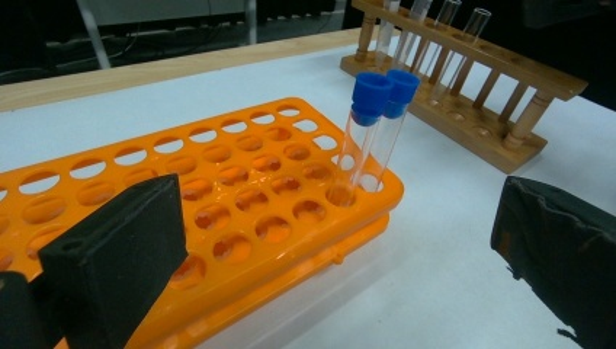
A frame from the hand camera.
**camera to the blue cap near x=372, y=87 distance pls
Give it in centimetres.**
12.9 centimetres or so.

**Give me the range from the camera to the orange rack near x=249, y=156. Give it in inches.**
About 7.8 inches.

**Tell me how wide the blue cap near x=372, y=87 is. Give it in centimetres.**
Around 1.4 centimetres across.

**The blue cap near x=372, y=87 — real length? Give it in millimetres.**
close to 23 millimetres

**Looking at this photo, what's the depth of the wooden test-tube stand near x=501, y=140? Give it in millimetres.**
Its depth is about 303 millimetres.

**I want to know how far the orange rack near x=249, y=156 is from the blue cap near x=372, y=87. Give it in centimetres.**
9.6 centimetres or so.

